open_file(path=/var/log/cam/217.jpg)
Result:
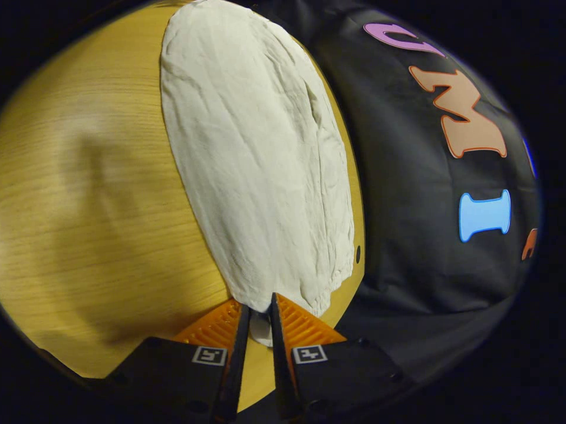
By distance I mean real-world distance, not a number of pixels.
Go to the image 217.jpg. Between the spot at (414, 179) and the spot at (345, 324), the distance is 66.6 cm.
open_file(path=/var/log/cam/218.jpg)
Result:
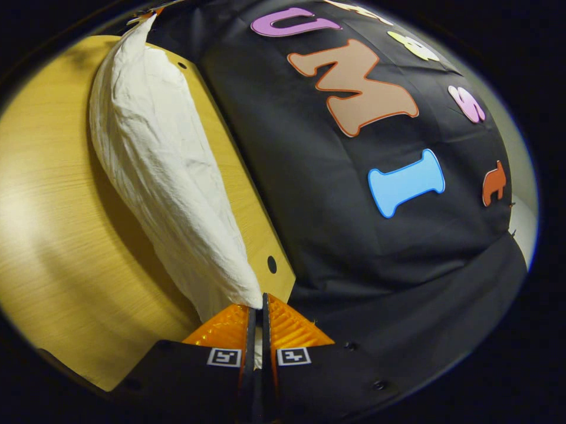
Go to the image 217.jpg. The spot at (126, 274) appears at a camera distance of 6.3 cm.
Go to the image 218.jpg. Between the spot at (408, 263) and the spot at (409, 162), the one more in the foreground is the spot at (409, 162).
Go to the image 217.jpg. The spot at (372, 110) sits 50.4 cm from the camera.
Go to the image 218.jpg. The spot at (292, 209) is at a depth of 60.7 cm.
